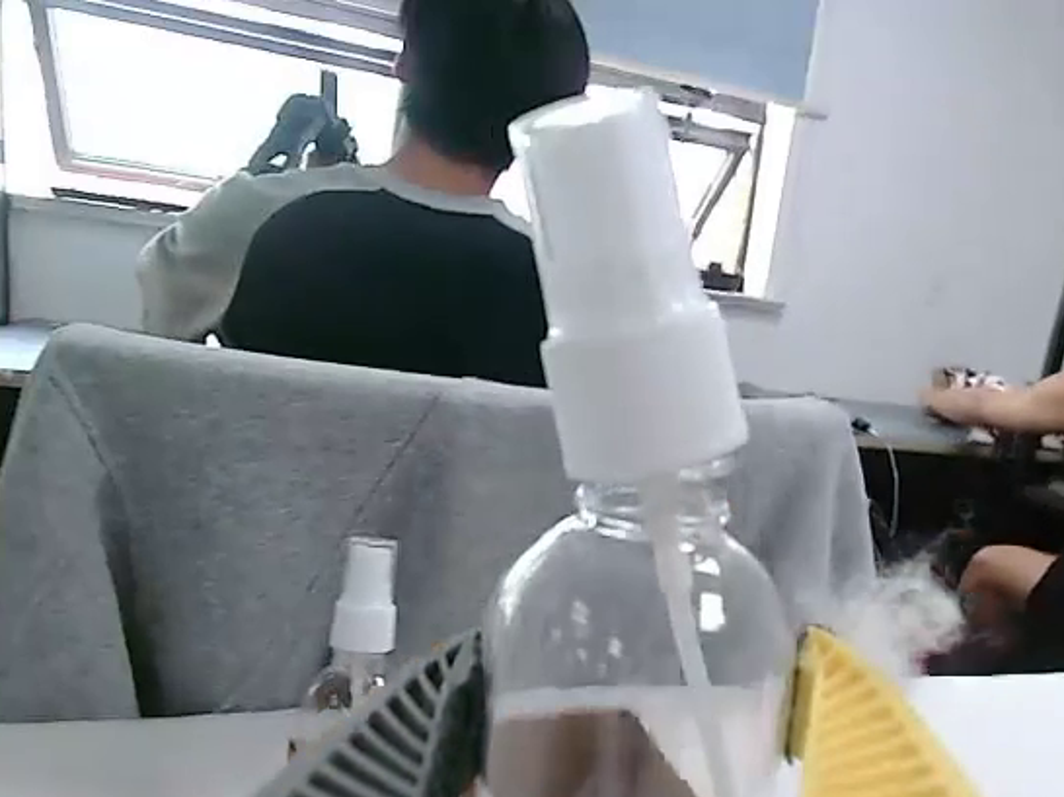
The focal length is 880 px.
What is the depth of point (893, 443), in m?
2.091
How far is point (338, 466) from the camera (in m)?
0.446
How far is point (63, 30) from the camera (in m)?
1.925
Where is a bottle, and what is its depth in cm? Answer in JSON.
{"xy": [363, 624], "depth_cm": 32.1}
